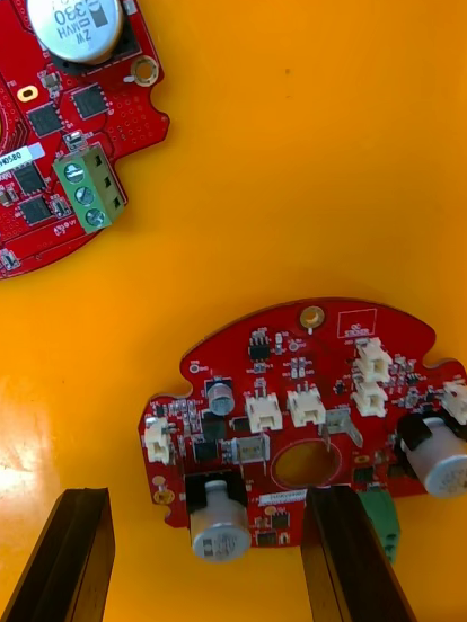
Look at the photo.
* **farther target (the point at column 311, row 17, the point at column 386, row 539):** the point at column 386, row 539
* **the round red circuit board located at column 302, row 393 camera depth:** 11.8 centimetres
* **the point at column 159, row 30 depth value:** 9.6 centimetres
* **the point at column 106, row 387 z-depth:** 12.4 centimetres
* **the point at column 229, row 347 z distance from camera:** 11.1 centimetres
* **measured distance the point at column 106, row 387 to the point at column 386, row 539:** 9.1 centimetres
